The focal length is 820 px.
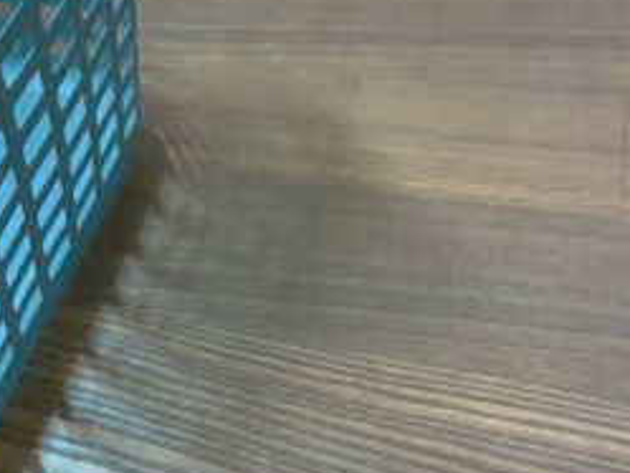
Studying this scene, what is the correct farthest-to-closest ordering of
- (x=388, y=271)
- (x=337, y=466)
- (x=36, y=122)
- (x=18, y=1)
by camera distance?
(x=388, y=271), (x=337, y=466), (x=36, y=122), (x=18, y=1)

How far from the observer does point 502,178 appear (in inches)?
21.27

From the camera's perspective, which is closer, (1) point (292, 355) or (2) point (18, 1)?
(2) point (18, 1)

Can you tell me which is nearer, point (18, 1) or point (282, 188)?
point (18, 1)

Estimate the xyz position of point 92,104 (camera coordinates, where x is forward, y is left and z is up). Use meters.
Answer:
(0.419, 0.115, 0.069)

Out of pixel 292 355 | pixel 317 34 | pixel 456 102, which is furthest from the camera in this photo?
pixel 317 34

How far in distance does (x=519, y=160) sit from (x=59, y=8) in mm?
311

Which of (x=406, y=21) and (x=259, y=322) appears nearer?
(x=259, y=322)

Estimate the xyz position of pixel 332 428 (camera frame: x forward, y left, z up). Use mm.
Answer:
(429, -8, -99)

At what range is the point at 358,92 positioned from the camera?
1.935 ft

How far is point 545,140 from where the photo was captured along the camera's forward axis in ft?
1.839

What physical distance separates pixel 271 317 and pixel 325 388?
5.4cm

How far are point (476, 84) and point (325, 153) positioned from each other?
0.380 feet

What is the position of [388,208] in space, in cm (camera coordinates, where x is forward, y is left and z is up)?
(52.3, -4.1, 1.6)

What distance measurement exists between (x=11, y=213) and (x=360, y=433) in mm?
207

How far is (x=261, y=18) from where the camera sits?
2.107 feet

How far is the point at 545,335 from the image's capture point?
0.468 m

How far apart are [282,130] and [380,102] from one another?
6.9cm

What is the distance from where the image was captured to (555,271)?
0.496 m

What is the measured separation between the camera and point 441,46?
0.619 metres

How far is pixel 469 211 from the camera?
522 mm

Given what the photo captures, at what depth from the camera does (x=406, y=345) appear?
0.461m

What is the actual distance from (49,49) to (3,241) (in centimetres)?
8.6
